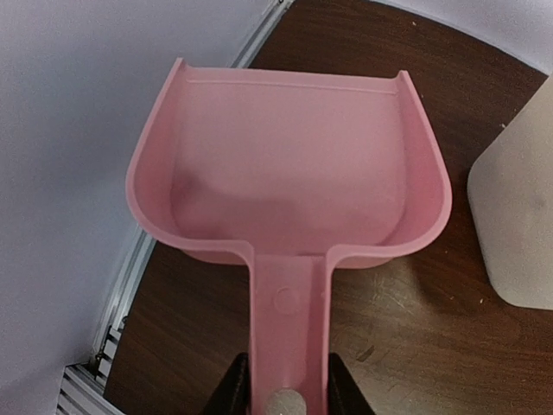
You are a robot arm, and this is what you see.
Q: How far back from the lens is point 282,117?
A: 15.3 centimeters or so.
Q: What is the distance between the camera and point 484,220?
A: Looks like 25.3 centimeters.
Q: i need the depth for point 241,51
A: Roughly 38.6 centimeters from the viewpoint.
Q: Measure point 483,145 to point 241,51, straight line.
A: 36.5 centimeters
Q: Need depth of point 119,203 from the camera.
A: Approximately 29.7 centimeters.
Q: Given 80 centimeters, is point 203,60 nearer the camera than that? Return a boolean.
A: True
